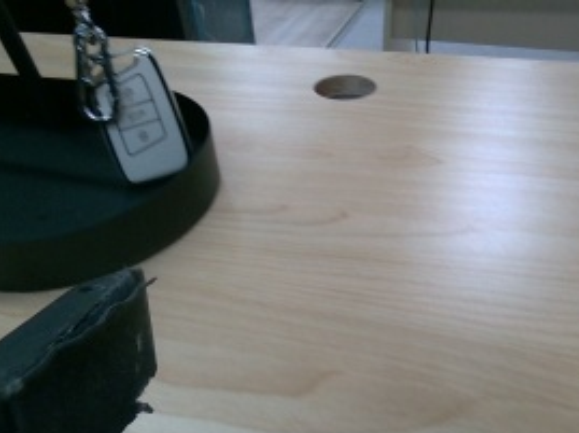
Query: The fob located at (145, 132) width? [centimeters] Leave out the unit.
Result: 3.9
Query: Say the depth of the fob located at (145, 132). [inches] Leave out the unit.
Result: 9.7
